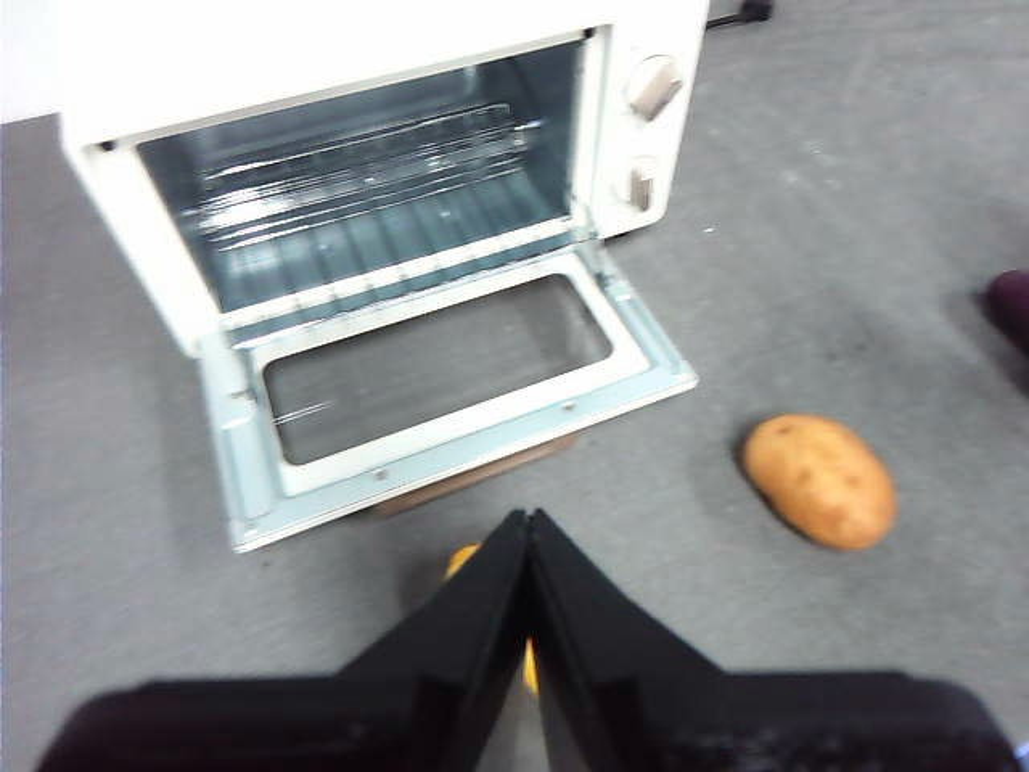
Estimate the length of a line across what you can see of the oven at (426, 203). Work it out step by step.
Real span ≈ 36.0 cm
Endpoints: (154, 303), (686, 109)
Span in the image = √((686 − 154)² + (303 − 109)²) = 566 px
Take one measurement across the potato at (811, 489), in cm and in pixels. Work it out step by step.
Real span ≈ 6.4 cm
Endpoints: (783, 518), (860, 440)
Span in the image = √((860 − 783)² + (518 − 440)²) = 110 px
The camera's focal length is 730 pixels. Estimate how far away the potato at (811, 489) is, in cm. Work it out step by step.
Depth = focal length × real span ÷ span in the image = 730 × 6.4 ÷ 110 = 42.5 cm
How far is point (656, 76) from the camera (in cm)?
45.6
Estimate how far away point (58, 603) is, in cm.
43.2
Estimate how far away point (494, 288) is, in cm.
52.6
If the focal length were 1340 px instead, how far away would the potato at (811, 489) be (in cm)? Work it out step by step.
Depth = focal length × real span ÷ span in the image = 1340 × 6.4 ÷ 110 = 78.0 cm
